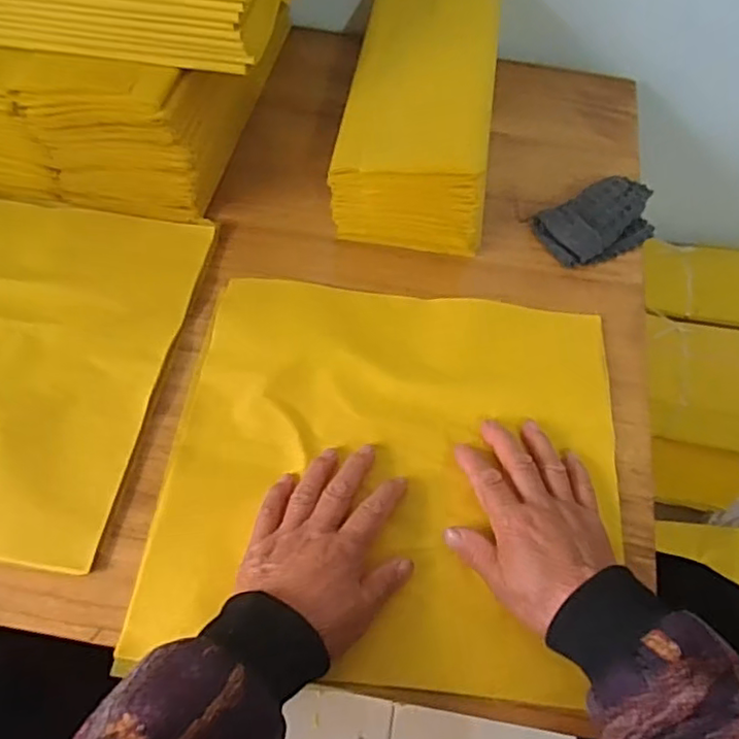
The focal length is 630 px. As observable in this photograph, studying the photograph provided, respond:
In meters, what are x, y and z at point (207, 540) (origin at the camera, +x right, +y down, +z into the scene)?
(-0.108, 0.115, 0.427)

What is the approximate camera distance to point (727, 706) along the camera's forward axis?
0.30 m

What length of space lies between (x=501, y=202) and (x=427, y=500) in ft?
1.00

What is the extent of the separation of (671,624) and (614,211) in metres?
0.37

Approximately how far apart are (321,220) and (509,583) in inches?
14.35

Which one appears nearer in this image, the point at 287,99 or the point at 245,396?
the point at 245,396

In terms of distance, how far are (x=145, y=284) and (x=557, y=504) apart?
36.7 cm

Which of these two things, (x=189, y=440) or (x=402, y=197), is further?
(x=402, y=197)

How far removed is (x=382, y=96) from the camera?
0.53 metres

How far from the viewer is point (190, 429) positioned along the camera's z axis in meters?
0.47

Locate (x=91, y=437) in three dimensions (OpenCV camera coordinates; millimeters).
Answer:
(-196, 48, 456)

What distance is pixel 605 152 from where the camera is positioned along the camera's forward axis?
2.101 ft

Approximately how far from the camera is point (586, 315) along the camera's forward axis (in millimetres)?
510

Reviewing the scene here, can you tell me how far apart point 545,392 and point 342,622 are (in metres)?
0.23

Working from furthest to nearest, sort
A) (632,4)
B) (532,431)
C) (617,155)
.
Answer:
(632,4)
(617,155)
(532,431)

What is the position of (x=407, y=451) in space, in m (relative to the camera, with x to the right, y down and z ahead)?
(0.028, 0.060, 0.460)

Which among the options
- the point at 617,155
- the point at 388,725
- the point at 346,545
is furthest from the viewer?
the point at 388,725

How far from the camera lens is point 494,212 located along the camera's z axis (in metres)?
0.59

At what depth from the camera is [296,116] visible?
66.0 cm

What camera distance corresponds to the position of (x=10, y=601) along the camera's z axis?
0.41 metres

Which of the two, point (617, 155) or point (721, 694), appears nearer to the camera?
point (721, 694)

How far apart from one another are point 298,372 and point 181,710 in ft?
0.82

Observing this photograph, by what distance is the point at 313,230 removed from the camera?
582 mm
